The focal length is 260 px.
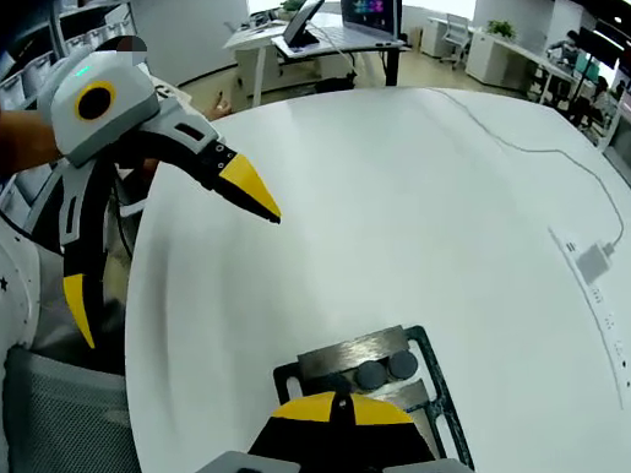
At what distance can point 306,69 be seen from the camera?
2.62 meters

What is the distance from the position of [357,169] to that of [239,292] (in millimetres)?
216

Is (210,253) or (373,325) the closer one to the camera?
(373,325)

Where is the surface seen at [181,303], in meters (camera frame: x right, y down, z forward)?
(-0.146, 0.068, 0.249)

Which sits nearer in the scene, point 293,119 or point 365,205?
point 365,205

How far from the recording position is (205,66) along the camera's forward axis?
315.0 cm

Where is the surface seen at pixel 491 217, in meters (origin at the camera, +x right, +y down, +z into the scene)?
(0.222, -0.031, 0.276)

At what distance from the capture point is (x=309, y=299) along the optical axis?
238mm

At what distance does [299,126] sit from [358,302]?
325mm

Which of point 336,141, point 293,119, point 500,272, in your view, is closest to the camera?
point 500,272

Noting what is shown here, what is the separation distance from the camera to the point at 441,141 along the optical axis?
1.229 feet

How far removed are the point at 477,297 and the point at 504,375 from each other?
85 mm

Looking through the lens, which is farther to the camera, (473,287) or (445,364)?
(473,287)

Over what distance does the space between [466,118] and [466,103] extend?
0.09m

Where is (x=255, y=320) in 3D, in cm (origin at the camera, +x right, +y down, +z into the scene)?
(-5.7, 7.7, 23.1)

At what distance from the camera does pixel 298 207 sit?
1.012 ft

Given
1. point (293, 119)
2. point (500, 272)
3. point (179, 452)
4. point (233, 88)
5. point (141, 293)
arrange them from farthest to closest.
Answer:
point (233, 88), point (293, 119), point (141, 293), point (500, 272), point (179, 452)

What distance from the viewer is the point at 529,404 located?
14.3 centimetres

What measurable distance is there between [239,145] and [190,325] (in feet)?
0.99

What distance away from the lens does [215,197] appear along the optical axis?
13.30 inches

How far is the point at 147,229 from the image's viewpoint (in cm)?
32.4

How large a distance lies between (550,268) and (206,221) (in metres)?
0.44

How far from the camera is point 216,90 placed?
2.63 metres
